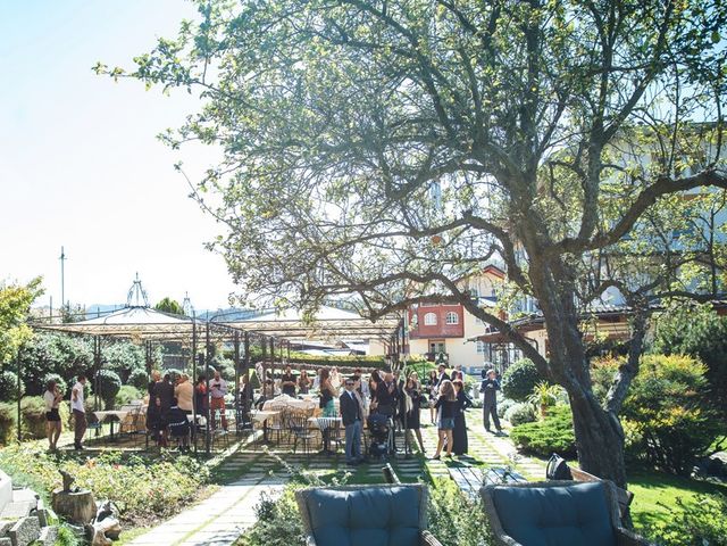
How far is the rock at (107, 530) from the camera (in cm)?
721.9
